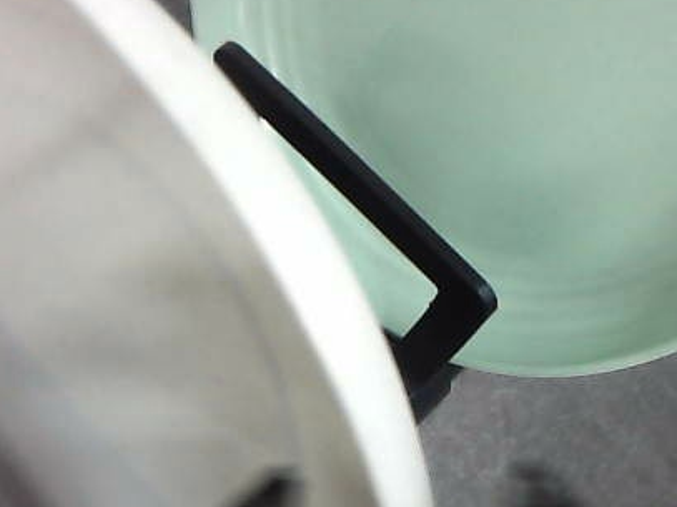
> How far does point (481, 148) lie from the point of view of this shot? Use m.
roughly 0.230 m
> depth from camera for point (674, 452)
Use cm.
roughly 25.9 cm
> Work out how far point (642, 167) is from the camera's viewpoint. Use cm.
roughly 20.6 cm
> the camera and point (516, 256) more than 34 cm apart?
nope
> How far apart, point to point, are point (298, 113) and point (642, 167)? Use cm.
roughly 9.6 cm
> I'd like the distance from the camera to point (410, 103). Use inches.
roughly 9.6 in
